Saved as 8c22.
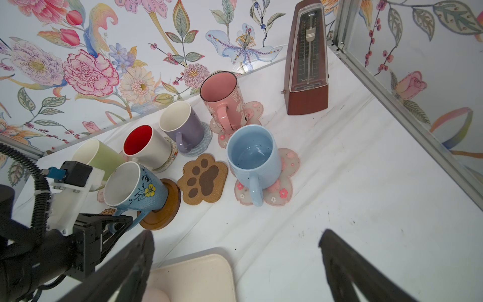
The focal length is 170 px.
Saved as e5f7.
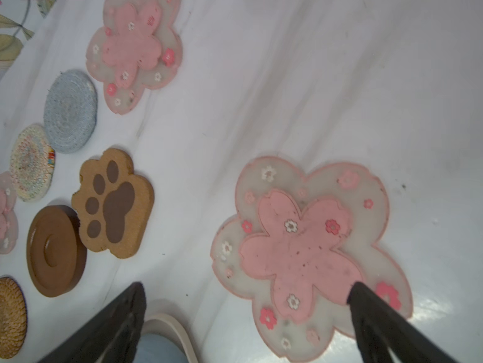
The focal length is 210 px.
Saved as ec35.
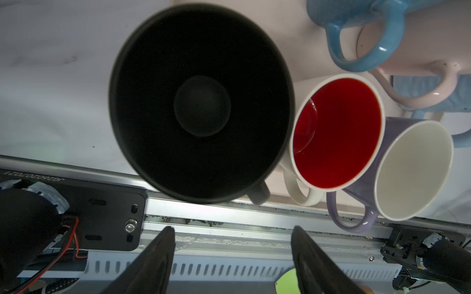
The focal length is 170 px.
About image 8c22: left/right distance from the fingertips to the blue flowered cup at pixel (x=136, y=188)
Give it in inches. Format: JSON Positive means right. {"right_in": -7}
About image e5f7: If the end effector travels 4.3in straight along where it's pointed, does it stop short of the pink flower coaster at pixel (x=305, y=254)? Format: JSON {"result": false}
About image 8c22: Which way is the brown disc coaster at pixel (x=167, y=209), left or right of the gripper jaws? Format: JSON {"result": "left"}
